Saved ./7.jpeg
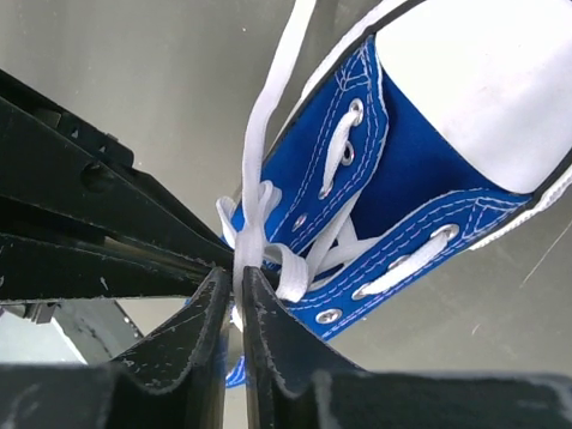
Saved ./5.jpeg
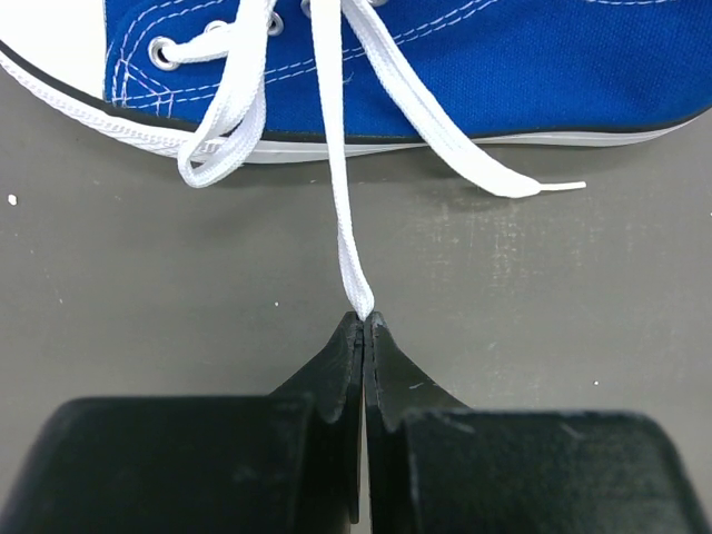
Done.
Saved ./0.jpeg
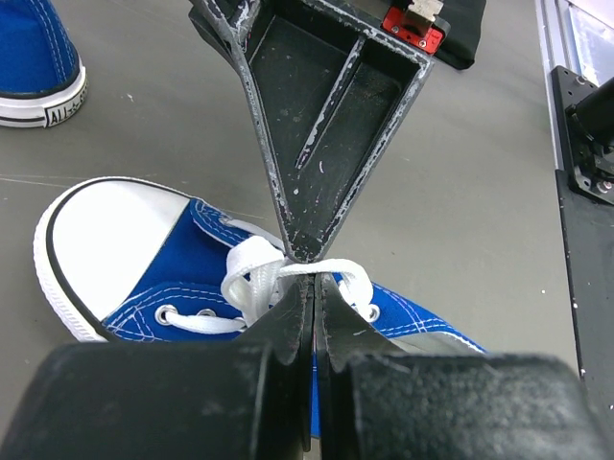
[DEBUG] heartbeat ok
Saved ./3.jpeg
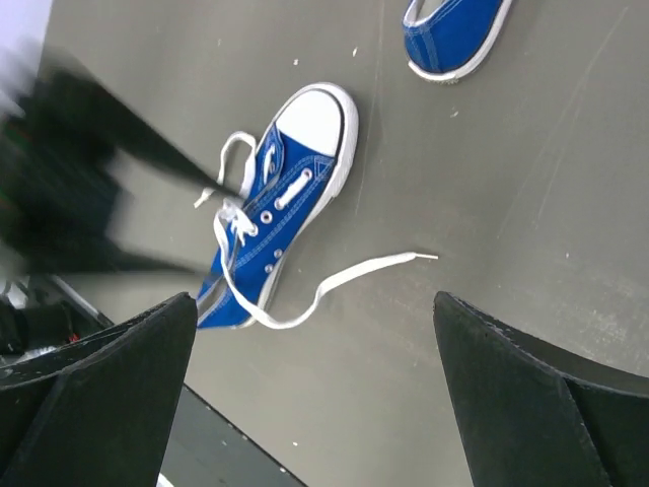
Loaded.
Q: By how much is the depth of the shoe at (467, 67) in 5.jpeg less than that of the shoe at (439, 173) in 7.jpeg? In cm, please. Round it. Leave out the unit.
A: 2
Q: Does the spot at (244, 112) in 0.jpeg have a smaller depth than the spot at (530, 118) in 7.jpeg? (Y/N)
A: N
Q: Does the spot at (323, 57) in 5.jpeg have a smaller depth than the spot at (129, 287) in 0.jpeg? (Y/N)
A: Y
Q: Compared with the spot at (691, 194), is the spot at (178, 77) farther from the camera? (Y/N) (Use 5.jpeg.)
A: N
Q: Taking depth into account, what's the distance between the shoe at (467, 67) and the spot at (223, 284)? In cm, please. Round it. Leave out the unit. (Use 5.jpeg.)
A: 12
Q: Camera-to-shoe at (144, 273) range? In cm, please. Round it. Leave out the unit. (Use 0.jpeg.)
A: 16
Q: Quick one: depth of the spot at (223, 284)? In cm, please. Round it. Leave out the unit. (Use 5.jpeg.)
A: 17
